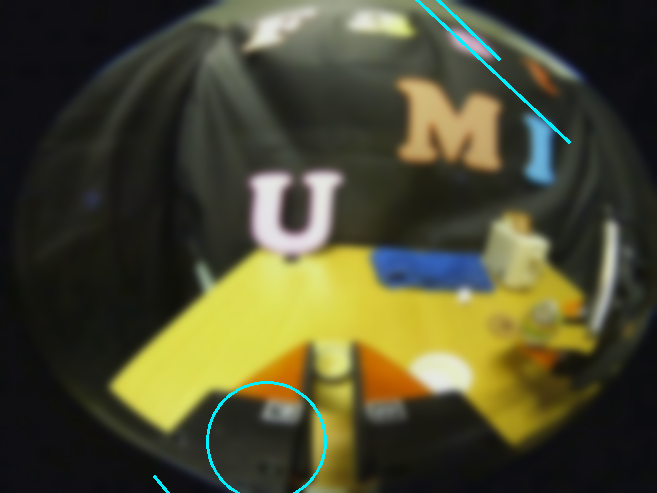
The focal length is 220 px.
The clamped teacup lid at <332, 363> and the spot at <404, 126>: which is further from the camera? the spot at <404, 126>
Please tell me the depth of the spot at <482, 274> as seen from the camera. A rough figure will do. roughly 497 mm
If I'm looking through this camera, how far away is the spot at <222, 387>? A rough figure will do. roughly 210 mm
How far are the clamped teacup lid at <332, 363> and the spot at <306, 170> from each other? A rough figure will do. roughly 627 mm
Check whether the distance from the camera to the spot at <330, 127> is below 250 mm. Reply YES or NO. NO
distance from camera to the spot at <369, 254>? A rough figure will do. roughly 675 mm
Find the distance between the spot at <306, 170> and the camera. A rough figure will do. roughly 635 mm
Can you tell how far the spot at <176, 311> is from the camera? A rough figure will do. roughly 658 mm
